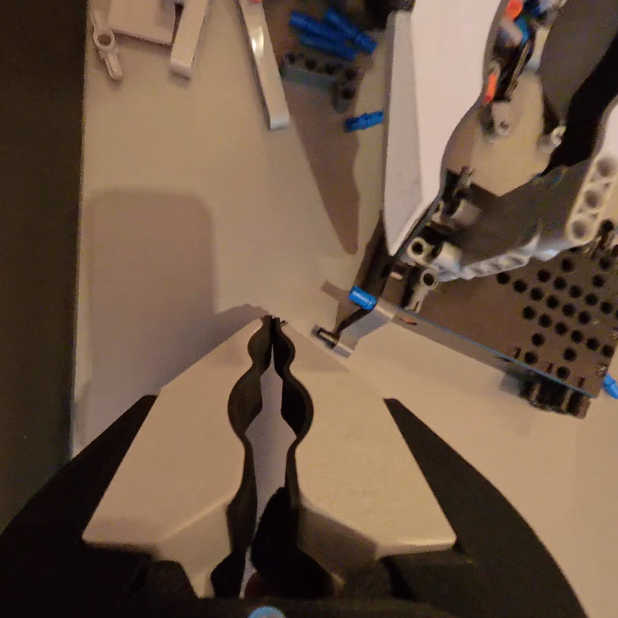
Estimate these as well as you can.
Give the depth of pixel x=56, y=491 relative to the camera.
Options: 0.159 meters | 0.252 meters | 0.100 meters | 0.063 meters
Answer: 0.063 meters
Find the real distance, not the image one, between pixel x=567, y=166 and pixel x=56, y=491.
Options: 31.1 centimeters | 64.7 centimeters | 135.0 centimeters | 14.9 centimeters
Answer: 14.9 centimeters
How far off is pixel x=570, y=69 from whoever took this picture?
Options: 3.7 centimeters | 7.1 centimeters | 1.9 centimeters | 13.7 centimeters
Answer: 13.7 centimeters
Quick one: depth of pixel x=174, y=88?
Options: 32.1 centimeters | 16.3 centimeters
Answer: 16.3 centimeters
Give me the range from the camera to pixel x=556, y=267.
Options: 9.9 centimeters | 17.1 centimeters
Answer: 17.1 centimeters
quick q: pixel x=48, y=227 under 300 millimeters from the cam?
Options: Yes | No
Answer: Yes
